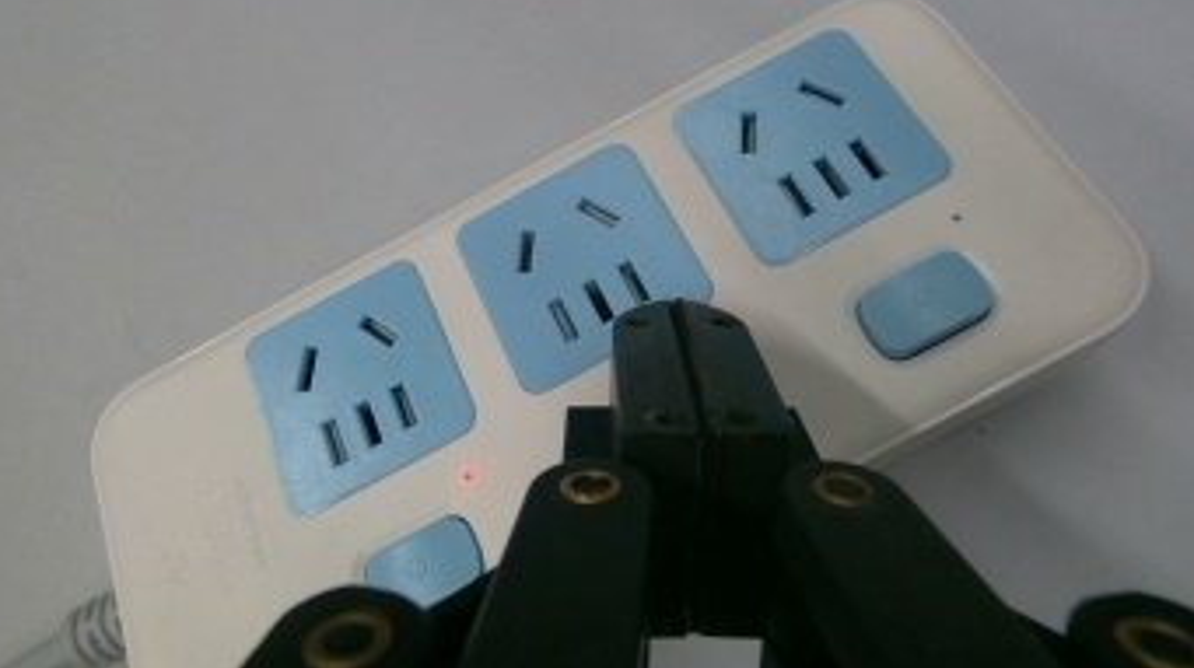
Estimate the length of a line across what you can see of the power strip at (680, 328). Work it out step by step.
Actual size ~ 16.3 cm
Edge pixels: (126, 623), (1044, 135)
Size in the image = sqrt((1044 - 126)**2 + (623 - 135)**2) = 1040 px
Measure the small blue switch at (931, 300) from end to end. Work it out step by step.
Actual size ~ 1.8 cm
Edge pixels: (870, 334), (978, 276)
Size in the image = sqrt((978 - 870)**2 + (334 - 276)**2) = 123 px
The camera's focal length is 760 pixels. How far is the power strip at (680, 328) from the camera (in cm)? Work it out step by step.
Distance = focal length * actual size / size in the image = 760 * 16.3 / 1040 = 11.9 cm
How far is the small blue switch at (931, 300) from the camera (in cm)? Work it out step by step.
Distance = focal length * actual size / size in the image = 760 * 1.8 / 123 = 11.1 cm
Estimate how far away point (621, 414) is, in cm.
7.6
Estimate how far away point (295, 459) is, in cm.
12.3
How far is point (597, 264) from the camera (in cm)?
12.3
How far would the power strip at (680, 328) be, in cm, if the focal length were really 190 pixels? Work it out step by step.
Distance = focal length * actual size / size in the image = 190 * 16.3 / 1040 = 3.0 cm
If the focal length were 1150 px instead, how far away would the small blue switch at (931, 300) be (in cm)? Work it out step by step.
Distance = focal length * actual size / size in the image = 1150 * 1.8 / 123 = 16.8 cm
